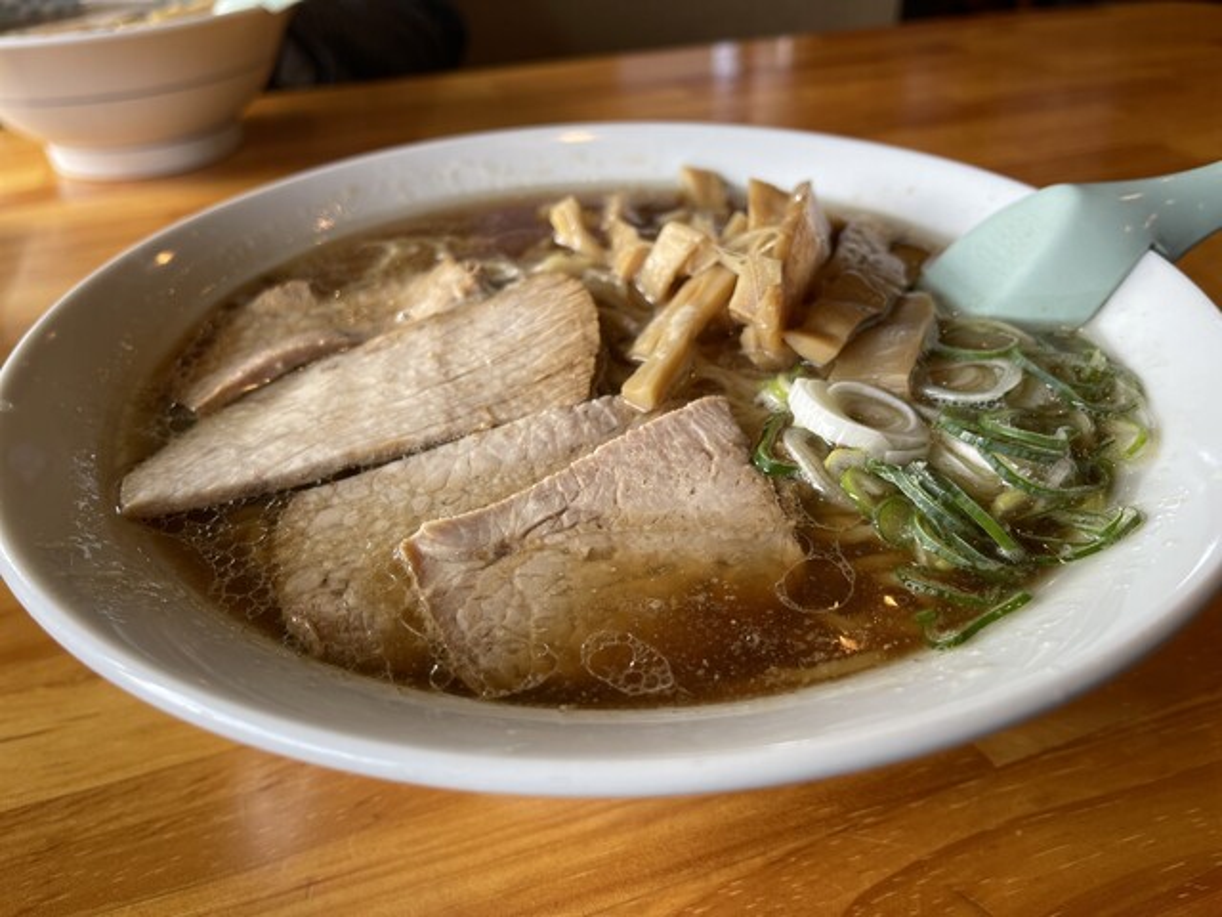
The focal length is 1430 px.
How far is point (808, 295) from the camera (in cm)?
26.6
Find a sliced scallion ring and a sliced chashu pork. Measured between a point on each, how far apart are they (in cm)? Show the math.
Sliced scallion ring: at (860, 419), depth ~ 23.7 cm
Sliced chashu pork: at (384, 398), depth ~ 24.6 cm
Difference in the image plane ~ 8.0 cm
Depth difference = 24.6 - 23.7 = 0.9 cm
Total distance = sqrt(difference in the image plane**2 + depth difference**2) = sqrt(8.0**2 + 0.9**2) = 8.1 cm
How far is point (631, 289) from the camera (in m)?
0.285
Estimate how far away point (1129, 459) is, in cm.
21.7
